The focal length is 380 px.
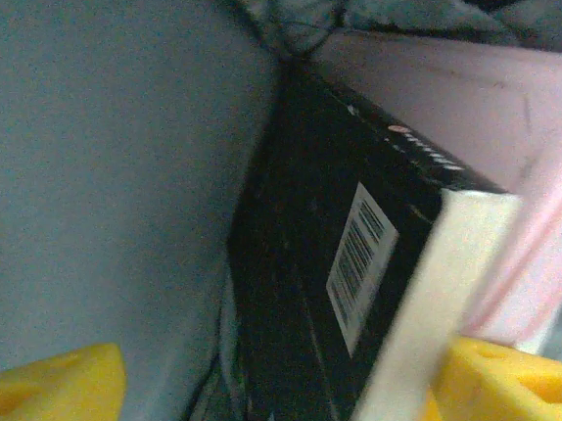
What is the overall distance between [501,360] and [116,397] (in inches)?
3.39

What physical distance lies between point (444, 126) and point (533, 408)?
0.232 feet

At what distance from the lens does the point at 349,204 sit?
109 mm

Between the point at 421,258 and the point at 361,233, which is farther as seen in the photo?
the point at 361,233

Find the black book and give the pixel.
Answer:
[299, 271]

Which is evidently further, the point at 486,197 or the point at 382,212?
the point at 382,212

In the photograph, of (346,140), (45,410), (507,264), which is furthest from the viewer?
(346,140)

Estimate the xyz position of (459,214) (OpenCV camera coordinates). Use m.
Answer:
(0.033, 0.001, 0.071)

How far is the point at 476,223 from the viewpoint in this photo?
72 millimetres

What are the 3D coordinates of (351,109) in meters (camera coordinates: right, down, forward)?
(0.022, -0.032, 0.121)

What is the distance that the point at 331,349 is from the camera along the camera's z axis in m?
0.104

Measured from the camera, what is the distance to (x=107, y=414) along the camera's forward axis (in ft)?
0.279

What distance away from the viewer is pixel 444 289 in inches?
3.04

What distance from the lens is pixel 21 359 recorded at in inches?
6.42

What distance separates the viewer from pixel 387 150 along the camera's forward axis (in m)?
0.095

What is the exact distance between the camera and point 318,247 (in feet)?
0.408

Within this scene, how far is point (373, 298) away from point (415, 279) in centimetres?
1.6
